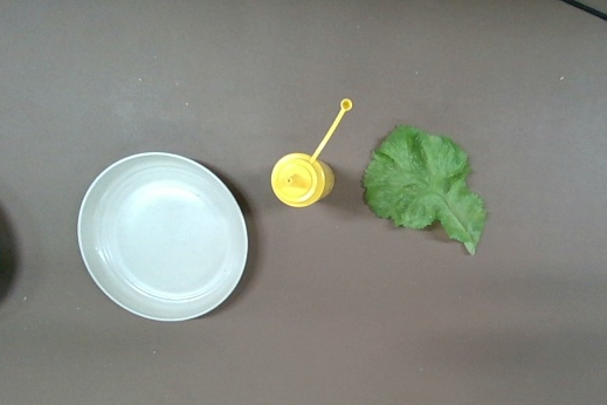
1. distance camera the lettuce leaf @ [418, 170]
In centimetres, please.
52.2 centimetres
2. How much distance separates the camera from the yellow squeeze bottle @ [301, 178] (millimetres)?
388 millimetres
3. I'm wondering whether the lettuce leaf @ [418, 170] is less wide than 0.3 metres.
yes
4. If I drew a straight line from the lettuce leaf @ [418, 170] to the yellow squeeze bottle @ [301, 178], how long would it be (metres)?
0.181 metres
